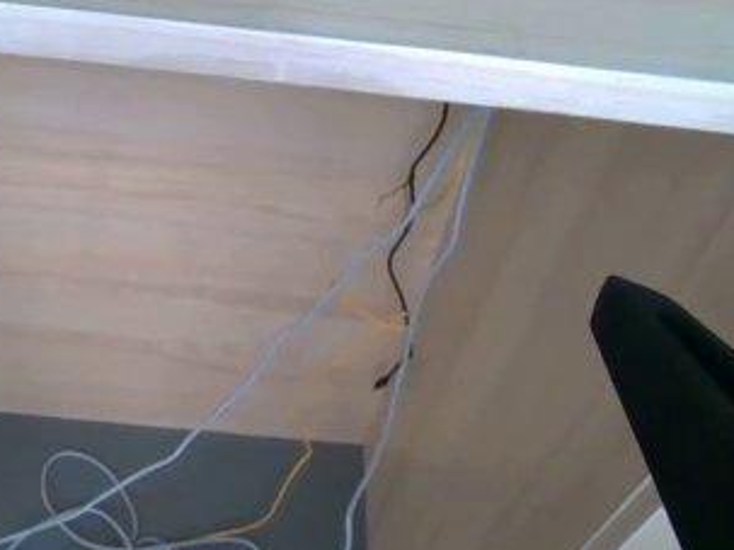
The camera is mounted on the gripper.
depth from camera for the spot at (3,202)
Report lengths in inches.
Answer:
35.6
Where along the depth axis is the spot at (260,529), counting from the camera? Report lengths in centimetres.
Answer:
116.0
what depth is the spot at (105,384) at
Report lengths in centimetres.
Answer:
115.3
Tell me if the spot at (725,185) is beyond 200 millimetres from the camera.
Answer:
yes
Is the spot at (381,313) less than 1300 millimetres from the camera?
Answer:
yes
